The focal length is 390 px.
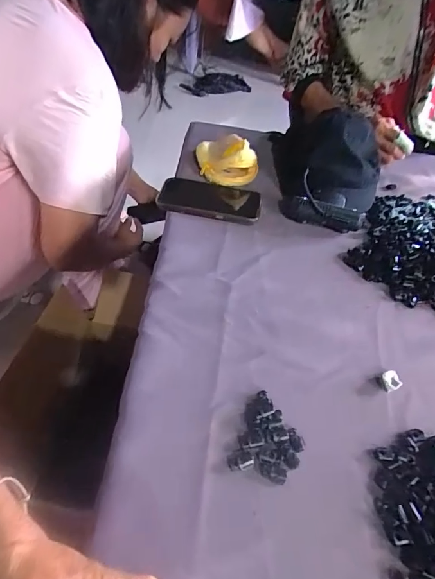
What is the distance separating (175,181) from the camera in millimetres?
593

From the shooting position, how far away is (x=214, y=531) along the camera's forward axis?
0.298 m

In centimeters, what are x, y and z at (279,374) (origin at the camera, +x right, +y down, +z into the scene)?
(6.3, 8.7, 39.4)

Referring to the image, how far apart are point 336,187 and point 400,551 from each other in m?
0.447

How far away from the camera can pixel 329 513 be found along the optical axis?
0.313 meters

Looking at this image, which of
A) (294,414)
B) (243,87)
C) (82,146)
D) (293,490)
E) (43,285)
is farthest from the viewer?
(243,87)

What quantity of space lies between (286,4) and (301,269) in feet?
5.640

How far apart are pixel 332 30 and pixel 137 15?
367 millimetres

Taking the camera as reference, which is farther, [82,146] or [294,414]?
[82,146]

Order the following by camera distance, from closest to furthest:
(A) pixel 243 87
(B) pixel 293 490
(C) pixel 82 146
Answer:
(B) pixel 293 490 < (C) pixel 82 146 < (A) pixel 243 87

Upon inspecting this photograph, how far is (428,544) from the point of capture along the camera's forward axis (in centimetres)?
29.6

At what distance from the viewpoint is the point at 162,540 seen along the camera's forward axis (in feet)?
0.962

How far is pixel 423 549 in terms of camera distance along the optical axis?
0.295 m

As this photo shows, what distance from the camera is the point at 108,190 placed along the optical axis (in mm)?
705

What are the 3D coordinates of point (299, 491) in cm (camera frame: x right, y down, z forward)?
(6.8, 16.7, 32.0)

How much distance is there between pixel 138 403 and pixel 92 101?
0.505 metres

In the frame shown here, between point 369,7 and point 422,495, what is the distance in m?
0.776

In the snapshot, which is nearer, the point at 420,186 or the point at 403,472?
the point at 403,472

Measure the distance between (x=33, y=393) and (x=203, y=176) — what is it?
44.8cm

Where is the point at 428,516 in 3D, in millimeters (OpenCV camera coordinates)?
(167, 180, 307)

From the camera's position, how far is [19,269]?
0.756 meters

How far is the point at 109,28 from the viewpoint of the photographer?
0.707 m

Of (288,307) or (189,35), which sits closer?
(288,307)
